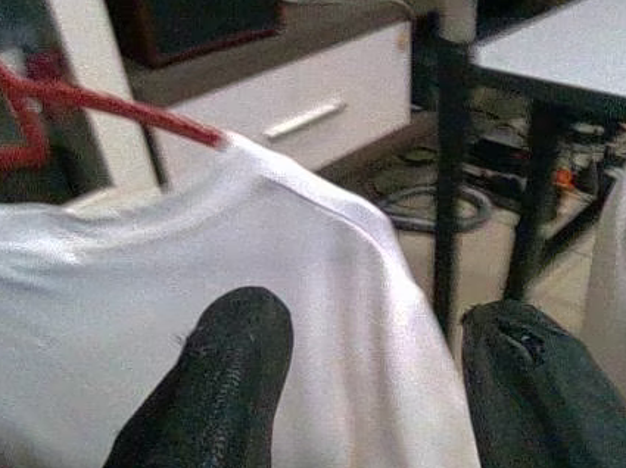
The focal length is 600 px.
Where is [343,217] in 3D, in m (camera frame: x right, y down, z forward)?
(0.013, -0.007, 0.252)

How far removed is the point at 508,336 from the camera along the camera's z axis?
0.264ft

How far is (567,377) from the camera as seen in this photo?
69 mm

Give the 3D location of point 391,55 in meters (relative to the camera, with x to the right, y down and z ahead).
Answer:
(0.151, -0.345, 1.193)

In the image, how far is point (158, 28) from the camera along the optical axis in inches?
34.76

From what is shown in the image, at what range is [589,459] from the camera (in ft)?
0.192

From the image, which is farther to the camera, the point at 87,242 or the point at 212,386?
the point at 87,242

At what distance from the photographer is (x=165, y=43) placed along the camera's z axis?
2.936 feet

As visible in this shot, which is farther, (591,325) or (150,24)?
(150,24)

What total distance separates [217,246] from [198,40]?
738 millimetres

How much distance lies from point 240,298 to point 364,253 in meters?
0.164

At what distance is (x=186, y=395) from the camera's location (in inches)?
2.71

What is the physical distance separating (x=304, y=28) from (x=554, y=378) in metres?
1.013

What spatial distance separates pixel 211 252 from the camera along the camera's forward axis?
10.46 inches

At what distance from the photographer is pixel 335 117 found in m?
1.161

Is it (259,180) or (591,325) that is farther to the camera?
(591,325)

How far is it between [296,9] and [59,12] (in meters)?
0.445
